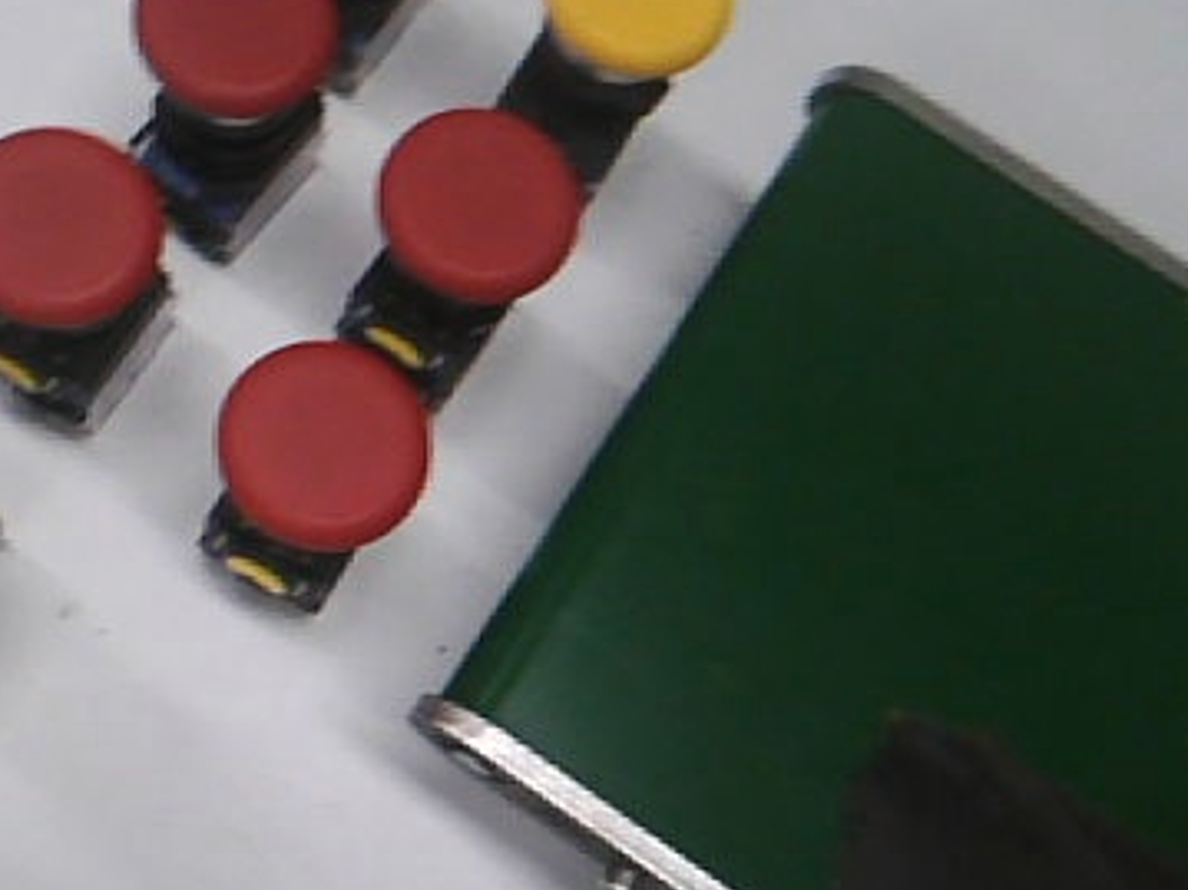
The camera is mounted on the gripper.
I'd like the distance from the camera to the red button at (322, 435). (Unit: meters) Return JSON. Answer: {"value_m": 0.285}
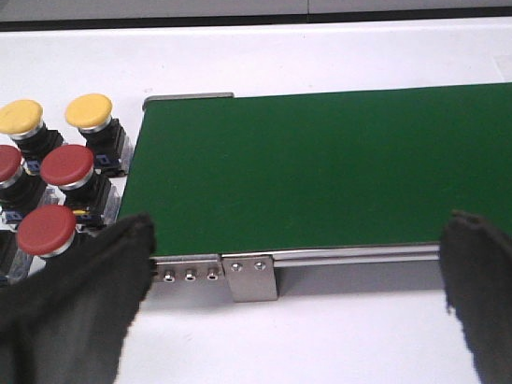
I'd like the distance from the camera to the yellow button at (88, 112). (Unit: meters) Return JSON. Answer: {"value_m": 0.384}
